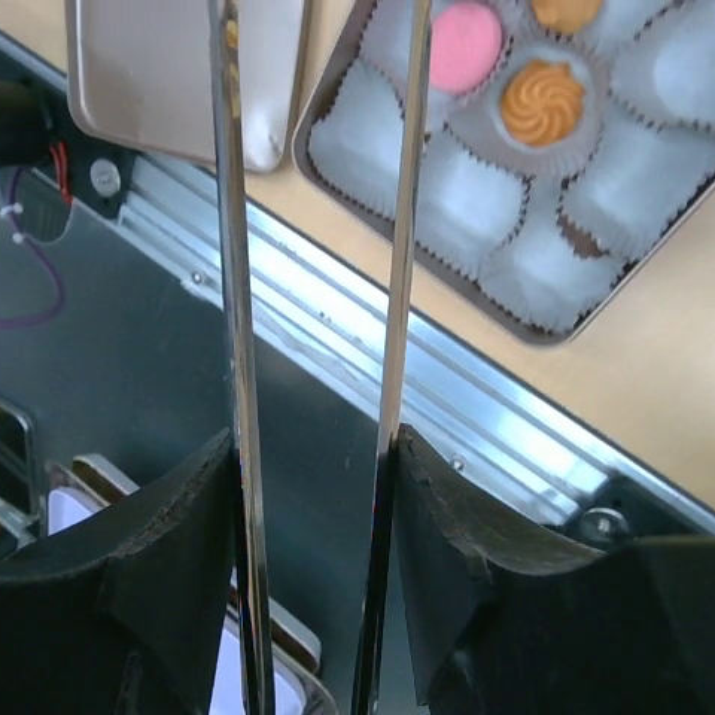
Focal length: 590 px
If I poke the swirl cookie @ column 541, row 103 on its right side, will it slide toward the centre of the photo?
=> yes
Which half of the photo should I crop off to remove the swirl cookie, left or right?
=> right
